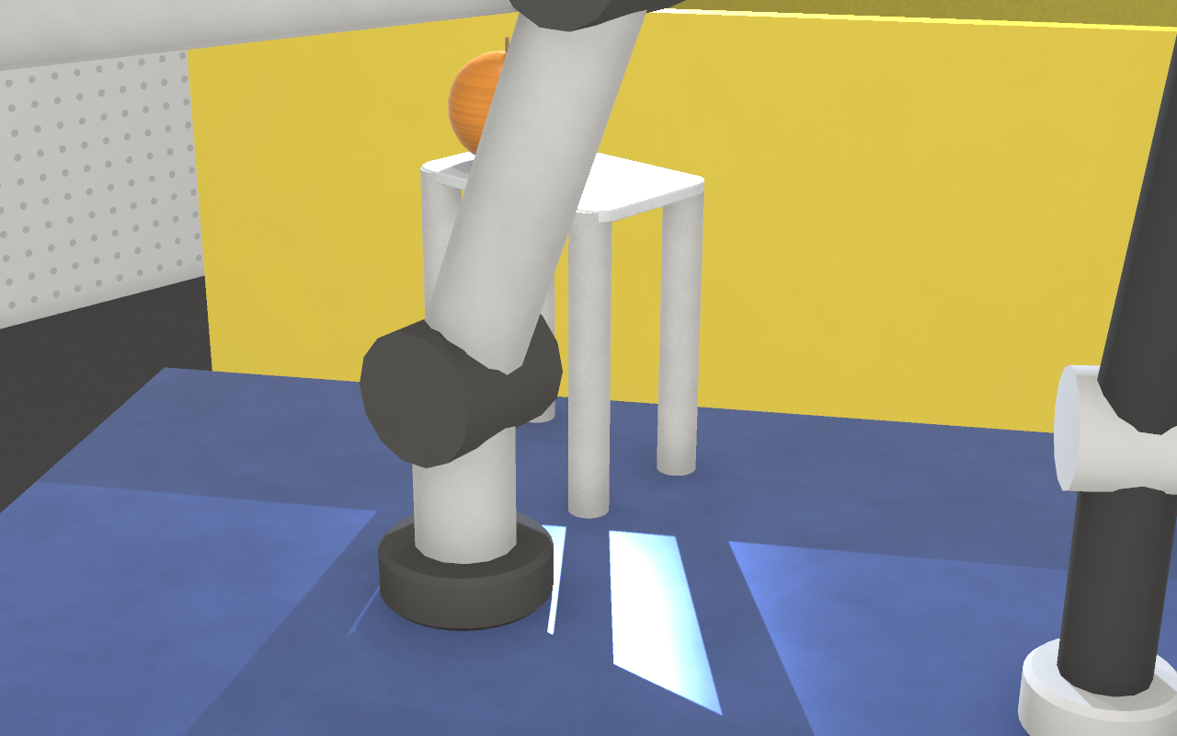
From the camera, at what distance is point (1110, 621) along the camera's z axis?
0.879m

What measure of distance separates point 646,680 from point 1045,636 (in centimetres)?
24.3

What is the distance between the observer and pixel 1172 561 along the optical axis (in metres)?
1.108

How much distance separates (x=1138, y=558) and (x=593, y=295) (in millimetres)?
390

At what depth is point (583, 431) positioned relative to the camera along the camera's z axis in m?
1.139

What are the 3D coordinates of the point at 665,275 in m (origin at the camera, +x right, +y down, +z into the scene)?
(0.053, -0.063, 1.177)

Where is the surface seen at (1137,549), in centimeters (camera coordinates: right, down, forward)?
(27.5, 9.1, 86.2)

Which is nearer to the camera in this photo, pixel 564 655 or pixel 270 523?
pixel 564 655

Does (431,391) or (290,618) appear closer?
(431,391)

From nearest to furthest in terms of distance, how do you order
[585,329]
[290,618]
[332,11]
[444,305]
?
[332,11] < [444,305] < [290,618] < [585,329]

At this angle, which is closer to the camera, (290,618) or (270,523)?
(290,618)

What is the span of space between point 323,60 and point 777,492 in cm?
54.1

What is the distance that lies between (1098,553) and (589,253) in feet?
1.242

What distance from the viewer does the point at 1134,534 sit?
0.859 metres

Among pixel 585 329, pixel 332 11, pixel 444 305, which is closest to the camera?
pixel 332 11

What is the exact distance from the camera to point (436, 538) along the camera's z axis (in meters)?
1.024

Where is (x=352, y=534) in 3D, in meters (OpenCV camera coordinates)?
(-0.156, 0.110, 1.136)

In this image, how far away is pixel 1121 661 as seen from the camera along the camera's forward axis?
0.885 m

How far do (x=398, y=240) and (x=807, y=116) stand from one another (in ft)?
1.194

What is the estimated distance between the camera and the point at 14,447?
3.158 m

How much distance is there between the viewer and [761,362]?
1.455 meters

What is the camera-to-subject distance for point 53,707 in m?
0.941

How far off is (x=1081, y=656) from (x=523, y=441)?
1.645 feet
